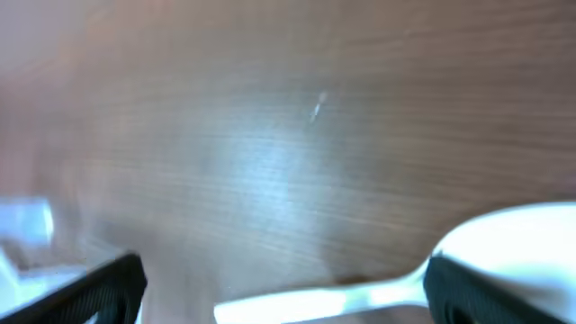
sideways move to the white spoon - 7cm right.
